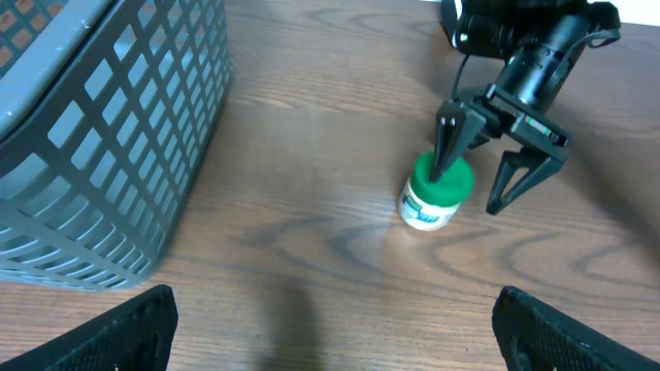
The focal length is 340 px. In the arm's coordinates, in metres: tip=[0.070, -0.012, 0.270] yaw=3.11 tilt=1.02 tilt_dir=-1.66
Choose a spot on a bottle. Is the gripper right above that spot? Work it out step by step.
Bottle: at (431, 200)
Spot straight below the gripper: (306, 369)
Offset right in the picture ≈ 0.122 m
Offset up in the picture ≈ 0.153 m
Picture right, in the arm's axes = (cos(yaw), sin(yaw)) = (cos(3.11), sin(3.11)) = (-1.000, 0.032)
Picture up, in the arm's axes = (-sin(yaw), cos(yaw)) = (-0.032, -1.000)
Move = offset right · picture right + offset up · picture up = 0.122 · (-1.000, 0.032) + 0.153 · (-0.032, -1.000) = (-0.127, -0.149) m
Target = tip + move = (0.070, -0.012) + (-0.127, -0.149) = (-0.057, -0.161) m
Length of the move = √((-0.127)² + (-0.149)²) = 0.196 m
Lined up (within 0.02 m)? 0.196 ≥ 0.02, so no
